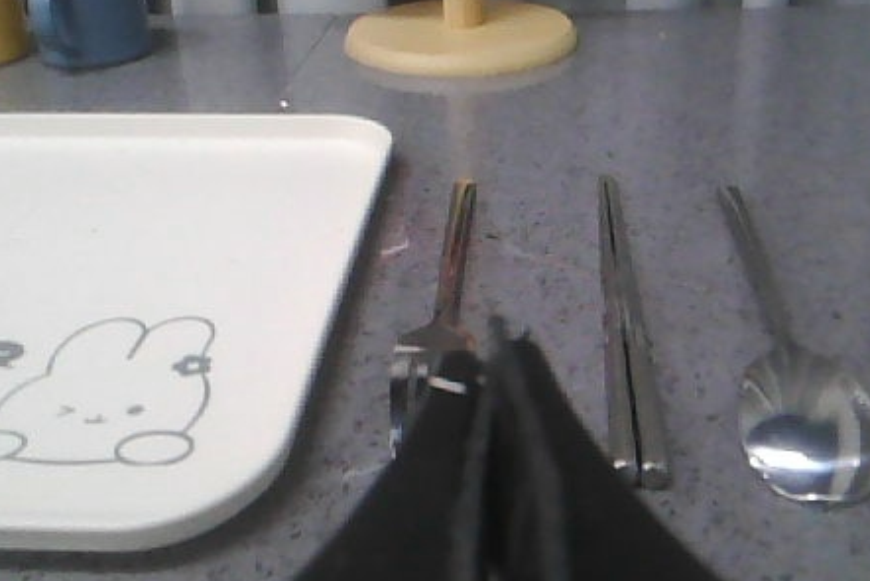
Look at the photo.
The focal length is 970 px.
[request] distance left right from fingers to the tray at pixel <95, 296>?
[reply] Left 13.5cm.
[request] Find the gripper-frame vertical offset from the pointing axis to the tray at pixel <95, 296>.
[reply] Down 9.2cm.
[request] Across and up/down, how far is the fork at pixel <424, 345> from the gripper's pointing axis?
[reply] Left 2.0cm; down 8.5cm.
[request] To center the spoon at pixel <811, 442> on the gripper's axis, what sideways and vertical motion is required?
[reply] Right 8.5cm; down 9.1cm.
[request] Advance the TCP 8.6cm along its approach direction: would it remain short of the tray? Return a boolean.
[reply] True
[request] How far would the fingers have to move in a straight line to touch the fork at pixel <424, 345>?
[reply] 17.7cm.
